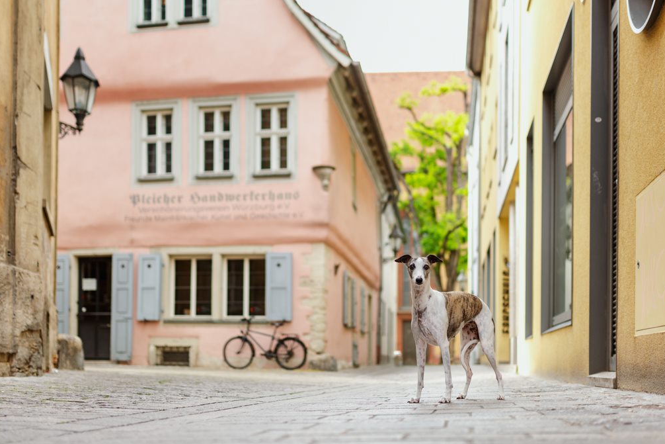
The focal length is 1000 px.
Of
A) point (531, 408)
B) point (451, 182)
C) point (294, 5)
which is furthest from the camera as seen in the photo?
point (451, 182)

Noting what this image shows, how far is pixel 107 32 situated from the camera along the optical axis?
2159 centimetres

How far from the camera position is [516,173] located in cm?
1586

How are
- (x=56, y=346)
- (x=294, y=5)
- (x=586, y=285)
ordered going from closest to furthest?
(x=586, y=285), (x=56, y=346), (x=294, y=5)

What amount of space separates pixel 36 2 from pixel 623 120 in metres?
6.01

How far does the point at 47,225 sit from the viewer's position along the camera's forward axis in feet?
37.1

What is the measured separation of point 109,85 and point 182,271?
434 centimetres

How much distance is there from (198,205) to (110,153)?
2.37 m

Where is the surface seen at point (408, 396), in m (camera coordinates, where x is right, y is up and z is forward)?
(0.58, -1.34, 7.67)

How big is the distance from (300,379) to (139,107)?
30.2ft

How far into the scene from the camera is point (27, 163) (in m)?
9.46

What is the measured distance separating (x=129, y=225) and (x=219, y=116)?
9.75ft

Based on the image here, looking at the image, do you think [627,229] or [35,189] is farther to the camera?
[35,189]

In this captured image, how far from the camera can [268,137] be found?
20699mm

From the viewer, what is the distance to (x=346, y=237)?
2329 cm

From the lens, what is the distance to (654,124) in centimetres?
612

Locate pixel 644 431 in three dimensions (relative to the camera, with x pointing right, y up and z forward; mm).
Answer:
(1168, -783, 3764)

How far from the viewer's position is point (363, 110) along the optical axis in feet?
78.5

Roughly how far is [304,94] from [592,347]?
13.2 meters

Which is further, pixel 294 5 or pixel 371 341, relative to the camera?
pixel 371 341

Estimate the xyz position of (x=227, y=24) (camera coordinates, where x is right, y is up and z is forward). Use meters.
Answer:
(-2.22, 4.20, 21.03)

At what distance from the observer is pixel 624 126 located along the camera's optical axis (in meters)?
7.17

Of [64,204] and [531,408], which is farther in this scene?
[64,204]
